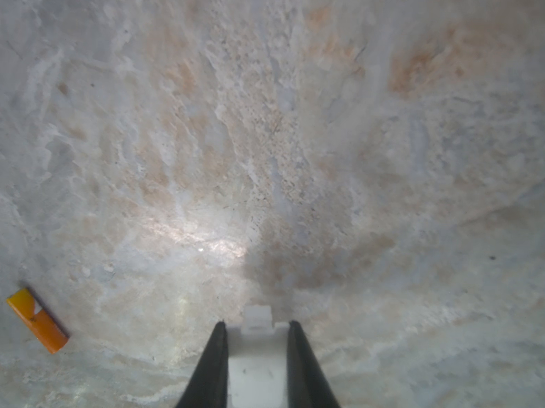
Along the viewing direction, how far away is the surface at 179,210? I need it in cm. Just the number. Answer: 10.5
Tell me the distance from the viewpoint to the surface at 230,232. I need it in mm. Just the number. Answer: 106
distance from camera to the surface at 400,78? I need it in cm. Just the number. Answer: 7.9
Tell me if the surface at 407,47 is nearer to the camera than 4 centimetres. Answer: No.
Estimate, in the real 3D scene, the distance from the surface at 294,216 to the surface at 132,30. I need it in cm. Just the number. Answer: 9.1
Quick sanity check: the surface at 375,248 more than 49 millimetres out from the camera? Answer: Yes.
